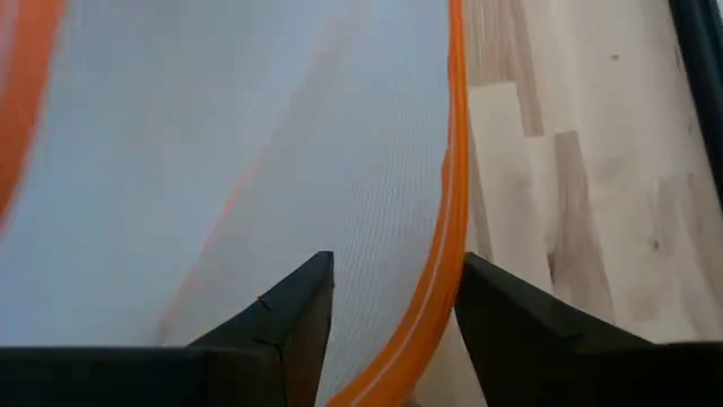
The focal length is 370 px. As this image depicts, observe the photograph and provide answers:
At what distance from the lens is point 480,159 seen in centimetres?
31.7

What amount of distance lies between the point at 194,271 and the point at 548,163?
30.5cm

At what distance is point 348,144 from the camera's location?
30.5 cm

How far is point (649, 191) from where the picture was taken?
0.982 feet

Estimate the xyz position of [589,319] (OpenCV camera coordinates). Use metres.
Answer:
(0.041, 0.020, 0.065)

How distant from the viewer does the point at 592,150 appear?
30.8 cm

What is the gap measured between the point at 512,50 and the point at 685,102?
0.15 metres

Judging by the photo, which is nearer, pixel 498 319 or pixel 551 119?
pixel 498 319

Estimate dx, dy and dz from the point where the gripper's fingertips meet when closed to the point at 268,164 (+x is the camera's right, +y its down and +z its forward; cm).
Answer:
(-8.5, -5.2, 19.7)

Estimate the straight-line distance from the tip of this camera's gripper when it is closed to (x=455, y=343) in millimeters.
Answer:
223

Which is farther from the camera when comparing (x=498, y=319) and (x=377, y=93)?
(x=377, y=93)

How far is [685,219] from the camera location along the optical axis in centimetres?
29.4

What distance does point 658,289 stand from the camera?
289 millimetres

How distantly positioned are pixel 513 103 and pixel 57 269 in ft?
1.33

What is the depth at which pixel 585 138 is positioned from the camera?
1.018ft

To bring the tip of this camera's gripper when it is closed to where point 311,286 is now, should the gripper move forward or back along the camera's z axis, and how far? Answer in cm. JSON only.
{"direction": "back", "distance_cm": 2.8}

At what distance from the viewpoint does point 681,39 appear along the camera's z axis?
12.22 inches

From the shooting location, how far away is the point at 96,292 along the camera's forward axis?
0.29m

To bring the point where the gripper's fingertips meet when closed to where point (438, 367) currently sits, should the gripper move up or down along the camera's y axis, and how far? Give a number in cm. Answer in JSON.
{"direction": "down", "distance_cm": 11.4}

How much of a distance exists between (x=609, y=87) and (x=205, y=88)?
35.0cm

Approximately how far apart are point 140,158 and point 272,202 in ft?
0.40

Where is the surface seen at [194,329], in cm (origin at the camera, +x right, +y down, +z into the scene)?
(-12.6, 9.6, 28.3)

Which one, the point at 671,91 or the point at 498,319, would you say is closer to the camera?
the point at 498,319

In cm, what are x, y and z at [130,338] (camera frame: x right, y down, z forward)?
(-17.7, 10.4, 28.3)

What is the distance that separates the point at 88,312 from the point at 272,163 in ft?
0.61
